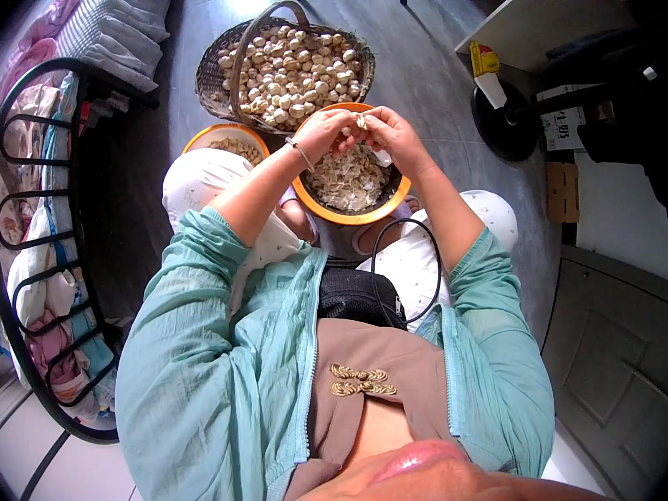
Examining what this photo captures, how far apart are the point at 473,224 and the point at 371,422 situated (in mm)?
306

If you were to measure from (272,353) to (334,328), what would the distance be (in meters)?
0.11

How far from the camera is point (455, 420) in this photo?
6.61 inches

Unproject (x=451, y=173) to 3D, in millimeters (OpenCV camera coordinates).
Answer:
(417, -277, 815)

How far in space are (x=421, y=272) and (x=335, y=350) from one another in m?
0.25

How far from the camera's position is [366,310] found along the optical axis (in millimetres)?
352

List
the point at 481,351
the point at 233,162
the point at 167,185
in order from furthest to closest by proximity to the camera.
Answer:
1. the point at 233,162
2. the point at 167,185
3. the point at 481,351

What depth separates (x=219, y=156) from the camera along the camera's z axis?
375mm

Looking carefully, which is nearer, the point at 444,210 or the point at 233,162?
the point at 444,210

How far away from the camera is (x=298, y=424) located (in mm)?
142

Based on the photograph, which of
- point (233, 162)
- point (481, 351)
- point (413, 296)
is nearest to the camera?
point (481, 351)

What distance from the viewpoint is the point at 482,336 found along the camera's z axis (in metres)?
0.26

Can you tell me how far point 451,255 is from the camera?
1.203ft

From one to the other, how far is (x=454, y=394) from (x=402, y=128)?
1.167 feet

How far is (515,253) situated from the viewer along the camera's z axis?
2.976 ft

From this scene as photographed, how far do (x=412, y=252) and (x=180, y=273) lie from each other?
1.220ft

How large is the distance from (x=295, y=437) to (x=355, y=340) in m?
0.14

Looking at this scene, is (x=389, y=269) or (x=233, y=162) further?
(x=389, y=269)

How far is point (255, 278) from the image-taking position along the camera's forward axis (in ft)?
1.28

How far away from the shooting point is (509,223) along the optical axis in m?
0.37

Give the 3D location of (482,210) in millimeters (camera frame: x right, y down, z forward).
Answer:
(254, -71, 385)

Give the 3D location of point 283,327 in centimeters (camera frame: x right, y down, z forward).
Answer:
(-4.6, 7.0, 22.5)
